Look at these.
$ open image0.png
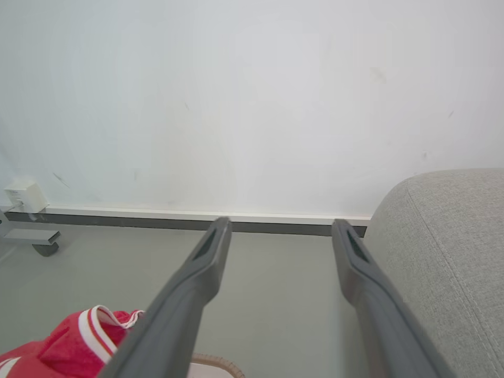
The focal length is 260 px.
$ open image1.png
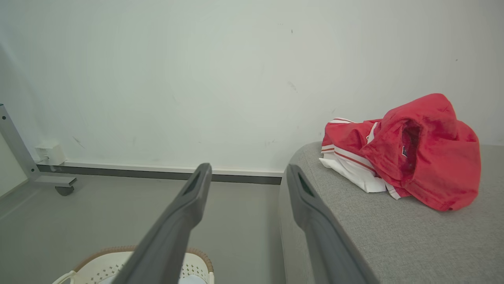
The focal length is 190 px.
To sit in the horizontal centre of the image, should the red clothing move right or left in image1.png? Left
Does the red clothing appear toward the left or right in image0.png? Left
